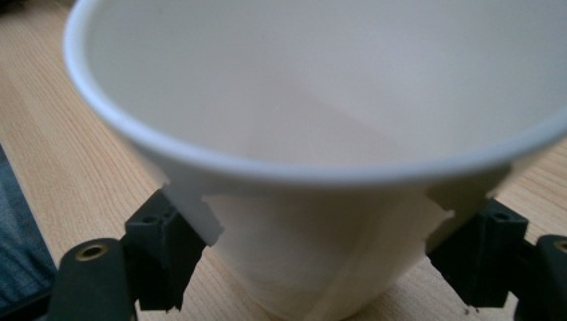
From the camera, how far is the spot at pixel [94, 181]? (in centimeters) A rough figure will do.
Depth: 16 cm.
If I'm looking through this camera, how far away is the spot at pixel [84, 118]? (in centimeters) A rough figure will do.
19 cm or so.
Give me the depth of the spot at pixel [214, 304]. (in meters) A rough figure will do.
I'd estimate 0.11 m.
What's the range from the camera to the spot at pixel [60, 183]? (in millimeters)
158 mm, roughly.
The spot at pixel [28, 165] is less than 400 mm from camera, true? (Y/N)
Y
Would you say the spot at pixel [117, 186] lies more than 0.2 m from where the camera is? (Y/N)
N
